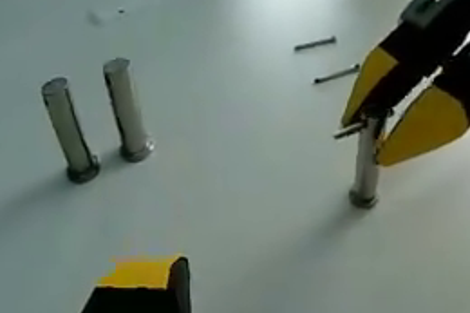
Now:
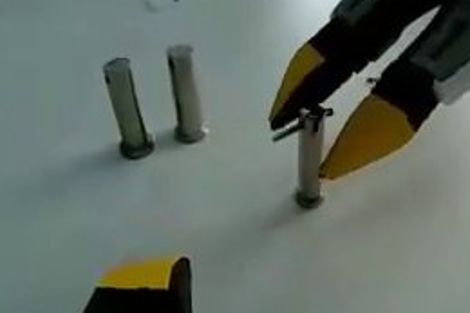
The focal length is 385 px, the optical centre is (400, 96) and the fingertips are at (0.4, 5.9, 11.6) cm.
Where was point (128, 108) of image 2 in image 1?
[69, 130]
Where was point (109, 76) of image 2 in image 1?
[47, 99]
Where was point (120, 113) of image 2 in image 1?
[62, 136]
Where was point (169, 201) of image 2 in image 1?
[117, 224]
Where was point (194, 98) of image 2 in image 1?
[134, 114]
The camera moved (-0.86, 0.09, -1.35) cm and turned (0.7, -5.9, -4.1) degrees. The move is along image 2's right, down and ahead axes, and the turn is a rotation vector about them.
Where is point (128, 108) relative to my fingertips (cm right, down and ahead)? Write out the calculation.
Match in image 1: (69, 130)
Lens distortion: too large to triangulate
Depth: about 19.8 cm
Right of the camera: about -17.2 cm
Down from the camera: about 0.7 cm
Offset = (right, down, depth) - fingertips = (-17.2, 0.7, 19.8) - (0.4, 5.9, 11.6) = (-17.6, -5.2, 8.2) cm
Between the fingers? no
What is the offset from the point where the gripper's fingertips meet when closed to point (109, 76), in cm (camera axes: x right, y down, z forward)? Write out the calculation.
Match in image 1: (47, 99)
Lens distortion: too large to triangulate
Depth: about 18.1 cm
Right of the camera: about -17.4 cm
Down from the camera: about -1.2 cm
Offset = (right, down, depth) - fingertips = (-17.4, -1.2, 18.1) - (0.4, 5.9, 11.6) = (-17.8, -7.1, 6.5) cm
Between the fingers? no
